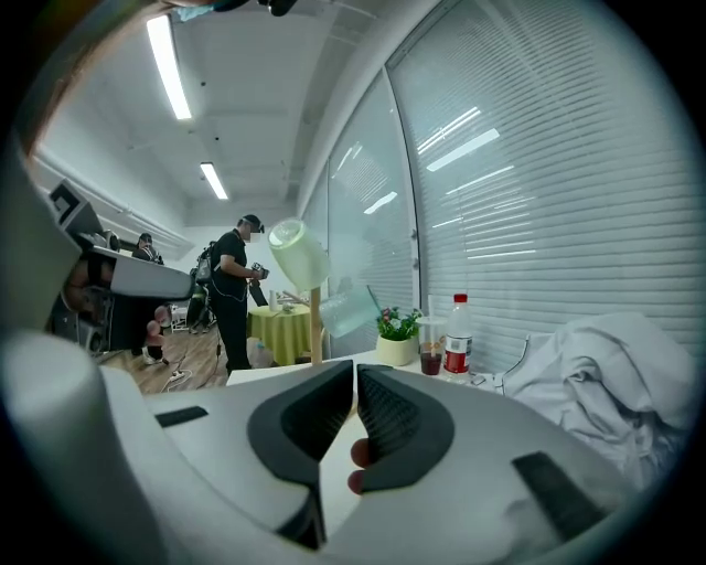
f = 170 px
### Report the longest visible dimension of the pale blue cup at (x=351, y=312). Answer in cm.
9.9

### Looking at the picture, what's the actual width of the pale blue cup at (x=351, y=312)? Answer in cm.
7.0

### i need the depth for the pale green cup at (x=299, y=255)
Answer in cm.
21.1

